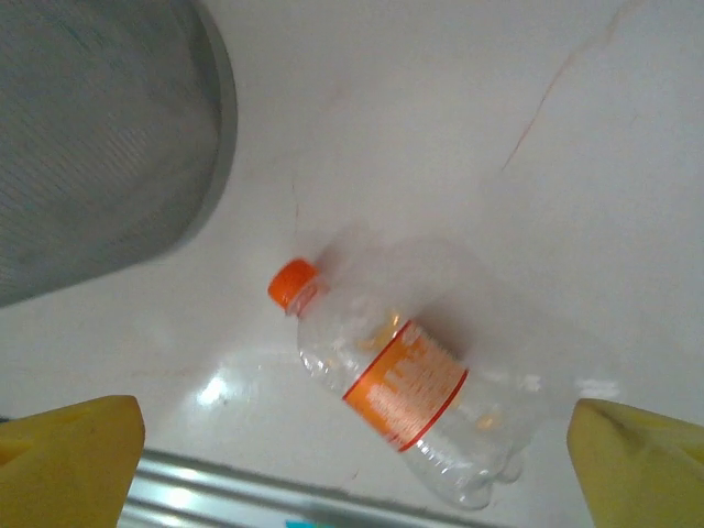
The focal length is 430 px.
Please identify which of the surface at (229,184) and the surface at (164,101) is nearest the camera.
the surface at (164,101)
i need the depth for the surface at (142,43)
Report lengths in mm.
around 209 mm
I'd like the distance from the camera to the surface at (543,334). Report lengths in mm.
around 234 mm
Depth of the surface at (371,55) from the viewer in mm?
around 240 mm
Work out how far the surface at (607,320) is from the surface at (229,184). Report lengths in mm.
around 235 mm
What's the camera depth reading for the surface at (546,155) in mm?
around 219 mm
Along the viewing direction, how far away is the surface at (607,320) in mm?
around 223 mm
